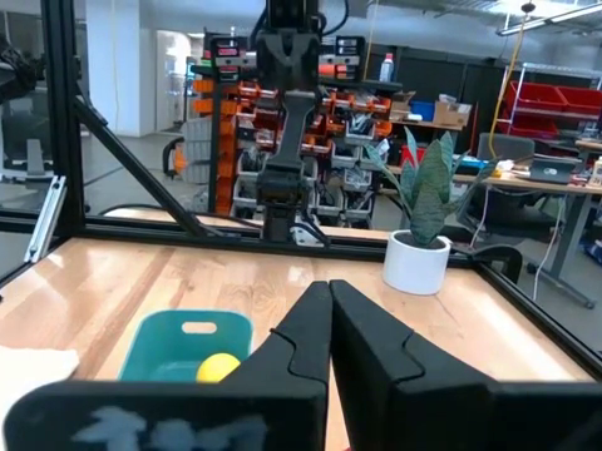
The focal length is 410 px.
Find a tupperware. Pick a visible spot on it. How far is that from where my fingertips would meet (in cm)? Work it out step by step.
Where the fingertips would meet: at (327, 297), depth: about 10.9 cm
Tupperware: at (186, 345), depth: about 40.3 cm
Forward = object depth - fingertip depth = 40.3 - 10.9 = 29.4 cm
Right of the fingertips: about -11.2 cm
Down from the fingertips: about 9.8 cm
Distance = sqrt(forward^2 + right^2 + down^2) = sqrt(29.4^2 + (-11.2)^2 + 9.8^2) = 33.0 cm
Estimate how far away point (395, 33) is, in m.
4.386
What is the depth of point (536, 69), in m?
4.152
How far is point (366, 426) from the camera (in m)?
0.071
